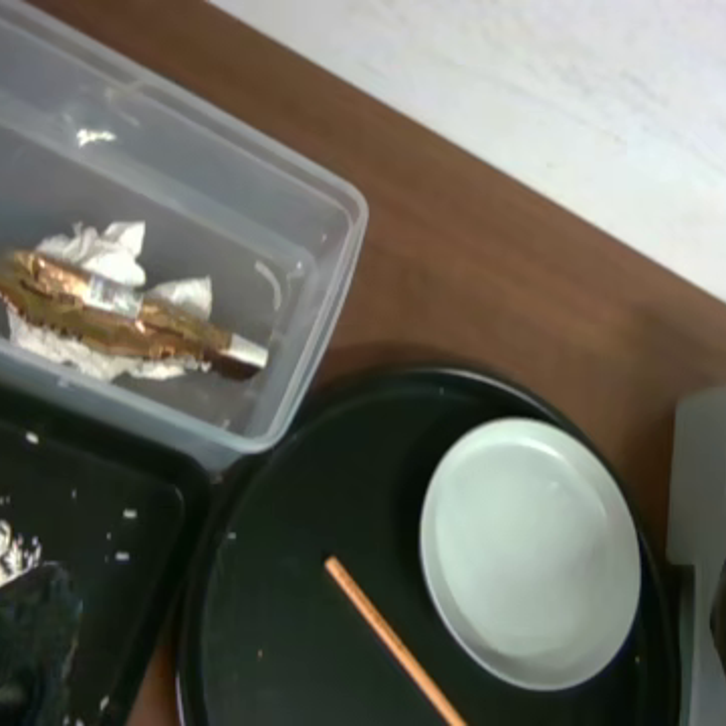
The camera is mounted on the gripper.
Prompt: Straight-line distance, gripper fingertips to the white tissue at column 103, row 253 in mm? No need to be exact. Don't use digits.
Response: Three hundred fifty millimetres.

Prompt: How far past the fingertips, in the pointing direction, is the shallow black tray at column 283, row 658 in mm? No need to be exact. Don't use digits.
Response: Two hundred six millimetres.

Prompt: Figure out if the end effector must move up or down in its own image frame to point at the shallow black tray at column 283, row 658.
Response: Down.

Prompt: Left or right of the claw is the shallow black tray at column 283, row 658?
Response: Left.

